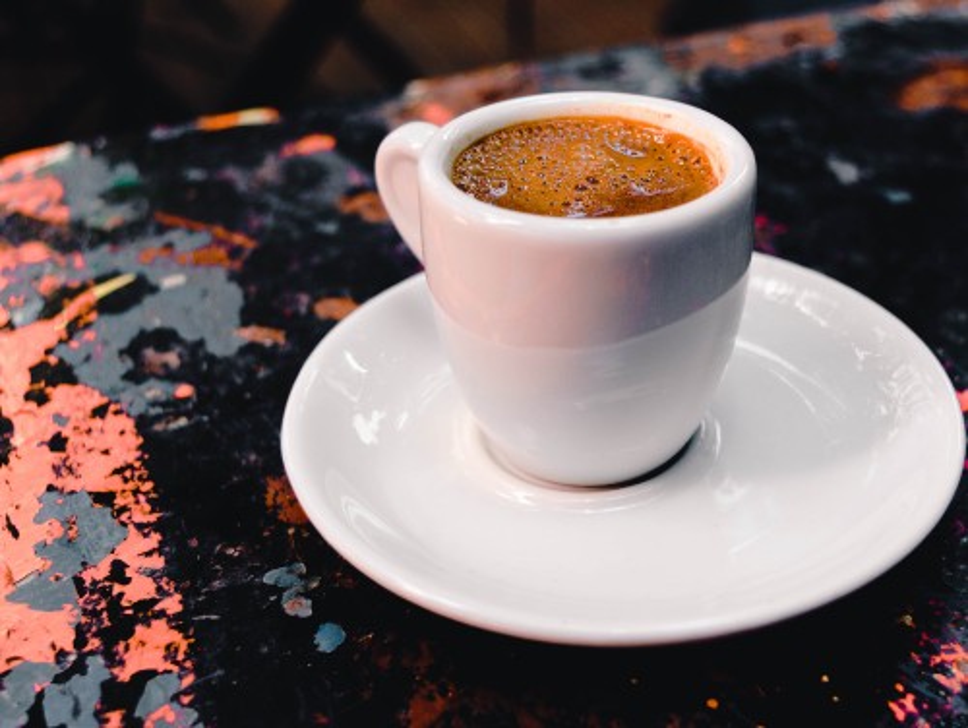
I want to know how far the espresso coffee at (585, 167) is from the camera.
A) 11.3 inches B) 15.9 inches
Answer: A)
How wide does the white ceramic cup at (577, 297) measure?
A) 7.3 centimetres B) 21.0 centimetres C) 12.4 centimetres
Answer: A)
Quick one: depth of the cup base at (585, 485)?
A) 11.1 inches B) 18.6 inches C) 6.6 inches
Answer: A)
